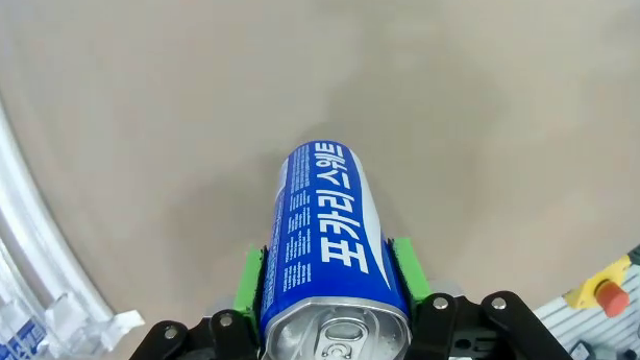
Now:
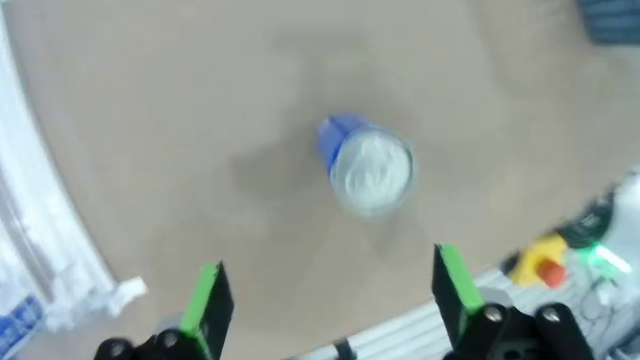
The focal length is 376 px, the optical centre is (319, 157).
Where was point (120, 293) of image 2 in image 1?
[115, 326]
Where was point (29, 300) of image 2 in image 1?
[30, 325]
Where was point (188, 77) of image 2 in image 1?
[162, 86]
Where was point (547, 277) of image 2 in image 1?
[609, 304]
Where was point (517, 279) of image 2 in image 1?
[575, 304]
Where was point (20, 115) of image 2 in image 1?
out of view
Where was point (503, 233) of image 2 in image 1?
[566, 270]
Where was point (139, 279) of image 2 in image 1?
[134, 312]
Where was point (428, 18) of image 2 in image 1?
out of view
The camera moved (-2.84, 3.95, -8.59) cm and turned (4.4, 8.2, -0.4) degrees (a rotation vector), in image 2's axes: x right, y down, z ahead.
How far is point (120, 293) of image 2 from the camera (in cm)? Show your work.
Match in image 1: (115, 326)
Lens distortion: too large to triangulate
Estimated depth ≈ 34.7 cm
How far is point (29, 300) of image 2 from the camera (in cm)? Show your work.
Match in image 1: (30, 325)
Lens distortion: too large to triangulate
Estimated depth ≈ 32.9 cm
